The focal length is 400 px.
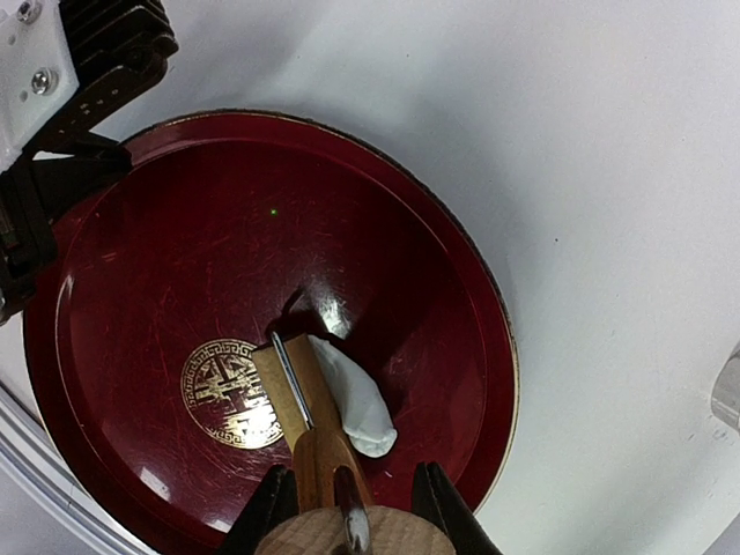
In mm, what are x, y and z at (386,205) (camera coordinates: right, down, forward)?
(11, -33, 179)

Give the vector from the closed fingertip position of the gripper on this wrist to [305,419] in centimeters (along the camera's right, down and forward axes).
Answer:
(-2.6, 0.8, 6.6)

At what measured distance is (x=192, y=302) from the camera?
0.640ft

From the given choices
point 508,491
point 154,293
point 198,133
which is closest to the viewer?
point 198,133

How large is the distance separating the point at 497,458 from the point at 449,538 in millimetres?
147

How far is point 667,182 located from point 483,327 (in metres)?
0.137

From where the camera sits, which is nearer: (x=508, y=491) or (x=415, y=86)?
(x=415, y=86)

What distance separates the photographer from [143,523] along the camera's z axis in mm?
222

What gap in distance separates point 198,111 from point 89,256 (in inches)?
4.12

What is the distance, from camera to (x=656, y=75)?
0.161 metres

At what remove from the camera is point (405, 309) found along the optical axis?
0.619ft

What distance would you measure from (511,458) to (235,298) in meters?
0.182

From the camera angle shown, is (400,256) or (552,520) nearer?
(400,256)

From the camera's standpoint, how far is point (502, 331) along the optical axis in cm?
17.7

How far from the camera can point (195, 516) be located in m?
0.229

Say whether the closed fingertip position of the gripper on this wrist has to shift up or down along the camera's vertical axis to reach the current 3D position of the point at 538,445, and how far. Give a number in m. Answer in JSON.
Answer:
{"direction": "down", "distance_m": 0.049}

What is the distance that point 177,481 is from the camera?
223 mm

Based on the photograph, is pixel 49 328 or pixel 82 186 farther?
pixel 49 328

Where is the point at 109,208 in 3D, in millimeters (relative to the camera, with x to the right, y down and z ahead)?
(-138, -38, 187)

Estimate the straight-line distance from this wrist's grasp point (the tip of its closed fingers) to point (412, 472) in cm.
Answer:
12.9

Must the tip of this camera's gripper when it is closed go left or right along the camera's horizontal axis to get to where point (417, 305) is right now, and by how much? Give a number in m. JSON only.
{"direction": "right", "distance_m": 0.025}

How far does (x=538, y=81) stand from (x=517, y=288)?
0.106 m

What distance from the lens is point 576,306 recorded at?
0.625ft

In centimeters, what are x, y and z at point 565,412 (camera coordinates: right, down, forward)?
(11.9, 7.8, 20.3)

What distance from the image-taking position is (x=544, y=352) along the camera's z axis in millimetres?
196

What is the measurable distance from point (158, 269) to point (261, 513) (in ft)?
0.529

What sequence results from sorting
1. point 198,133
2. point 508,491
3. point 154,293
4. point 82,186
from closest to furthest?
1. point 82,186
2. point 198,133
3. point 154,293
4. point 508,491
